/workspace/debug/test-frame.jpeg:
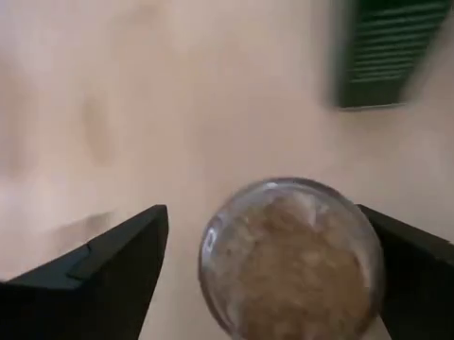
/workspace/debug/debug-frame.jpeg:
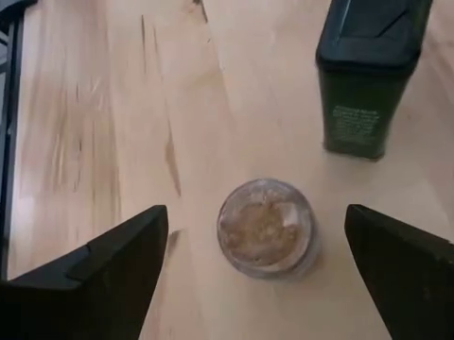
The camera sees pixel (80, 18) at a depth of 11 inches.
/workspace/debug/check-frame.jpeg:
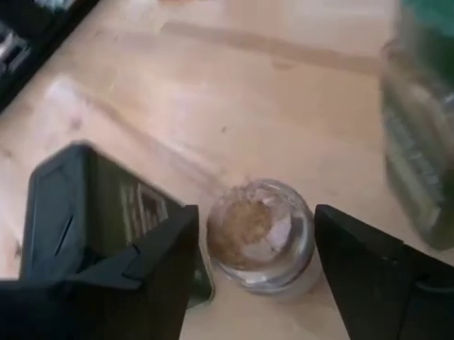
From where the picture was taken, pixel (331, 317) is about 5 inches away.
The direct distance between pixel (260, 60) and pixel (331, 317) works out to 7 inches.
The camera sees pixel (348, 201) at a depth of 6 inches.
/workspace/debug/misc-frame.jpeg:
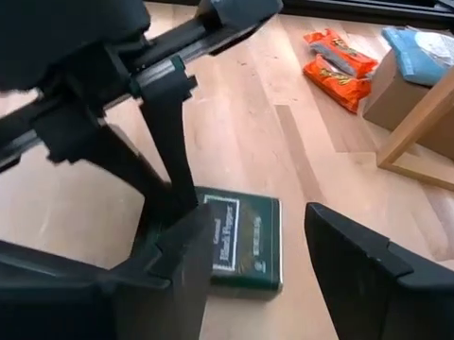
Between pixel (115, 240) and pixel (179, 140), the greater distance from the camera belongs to pixel (115, 240).
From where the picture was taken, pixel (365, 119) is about 12 inches away.
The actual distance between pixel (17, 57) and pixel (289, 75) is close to 11 inches.
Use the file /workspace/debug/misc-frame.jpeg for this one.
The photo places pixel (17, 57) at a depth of 3 inches.
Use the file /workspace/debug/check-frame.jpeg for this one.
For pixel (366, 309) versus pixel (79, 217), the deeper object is pixel (79, 217).
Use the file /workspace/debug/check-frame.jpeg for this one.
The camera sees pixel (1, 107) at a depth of 15 inches.
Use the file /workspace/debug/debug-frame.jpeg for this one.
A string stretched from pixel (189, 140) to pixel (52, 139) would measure 5 inches.
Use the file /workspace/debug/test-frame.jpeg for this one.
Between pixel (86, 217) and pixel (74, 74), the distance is 3 inches.
